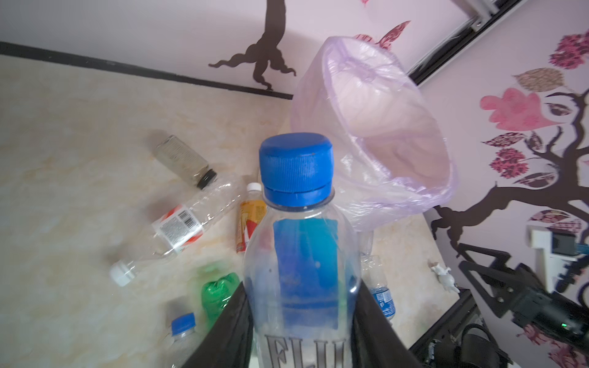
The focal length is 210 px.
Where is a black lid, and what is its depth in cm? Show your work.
Pixel: (209, 175)
Edge pixels: (198, 187), (214, 171)
Size in pixels = sqrt((214 - 198)^2 + (187 - 171)^2) = 23 px
Real size: about 4.1 cm
Depth = focal length * real size / size in pixels = 210 * 4.1 / 23 = 37.4 cm
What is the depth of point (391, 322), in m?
0.521
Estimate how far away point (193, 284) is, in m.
0.347
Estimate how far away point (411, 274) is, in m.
0.627
